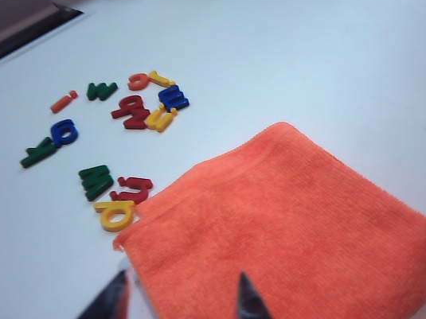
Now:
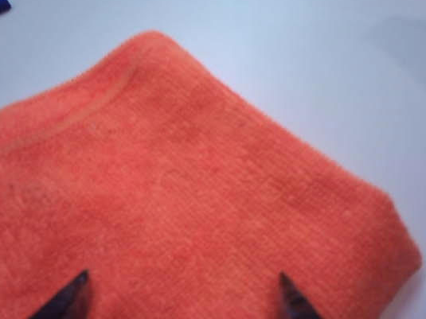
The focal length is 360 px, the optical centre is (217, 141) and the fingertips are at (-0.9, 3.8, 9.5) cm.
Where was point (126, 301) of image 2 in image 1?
[278, 270]
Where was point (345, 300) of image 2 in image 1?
[407, 276]
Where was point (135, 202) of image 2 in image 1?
[278, 220]
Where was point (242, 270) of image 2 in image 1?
[345, 258]
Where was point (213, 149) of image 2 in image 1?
[324, 192]
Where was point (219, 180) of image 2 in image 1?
[329, 210]
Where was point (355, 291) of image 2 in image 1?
[413, 272]
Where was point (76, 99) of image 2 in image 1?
[237, 161]
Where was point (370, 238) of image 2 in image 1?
[423, 244]
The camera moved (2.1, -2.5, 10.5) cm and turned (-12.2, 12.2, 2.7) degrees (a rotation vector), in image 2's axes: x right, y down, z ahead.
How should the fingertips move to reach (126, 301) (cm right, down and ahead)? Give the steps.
Match in image 1: (278, 270)
Lens distortion: small
Without the rotation = (278, 270) rotated by (12.2, -12.2, -2.7) degrees = (203, 186)
Shift in y = 186 - 301 = -115 px
Pixels from centre = 186 - 141 = 45 px
Depth = (focal length * move down - pixels from centre * move ahead) / shift = (360 * (-2.5) - 45 * 10.5) / (-115) = (-900 - 472.5) / (-115) = -1372.5 / (-115) = 11.9 cm
Right of the camera = (x - centre x) * depth / focal length = (126 - 217) * 11.9 / 360 = -3.0 cm
Down from the camera = (y - centre y) * depth / focal length = (301 - 141) * 11.9 / 360 = 5.3 cm
From the fingertips = (right, down, depth) - fingertips = (-3.0, 5.3, 11.9) - (-0.9, 3.8, 9.5) = (-2.1, 1.5, 2.4) cm
Between the fingers? no
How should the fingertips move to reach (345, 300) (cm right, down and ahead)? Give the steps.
Match in image 1: (407, 276)
Lens distortion: small
Without the rotation = (407, 276) rotated by (12.2, -12.2, -2.7) degrees = (314, 180)
Shift in y = 180 - 300 = -120 px
Pixels from centre = 180 - 141 = 39 px
Depth = (focal length * move down - pixels from centre * move ahead) / shift = (360 * (-2.5) - 39 * 10.5) / (-120) = (-900 - 409.5) / (-120) = -1309.5 / (-120) = 10.9 cm
Right of the camera = (x - centre x) * depth / focal length = (345 - 217) * 10.9 / 360 = 3.9 cm
Down from the camera = (y - centre y) * depth / focal length = (300 - 141) * 10.9 / 360 = 4.8 cm
From the fingertips = (right, down, depth) - fingertips = (3.9, 4.8, 10.9) - (-0.9, 3.8, 9.5) = (4.8, 1.0, 1.4) cm
Between the fingers? maybe
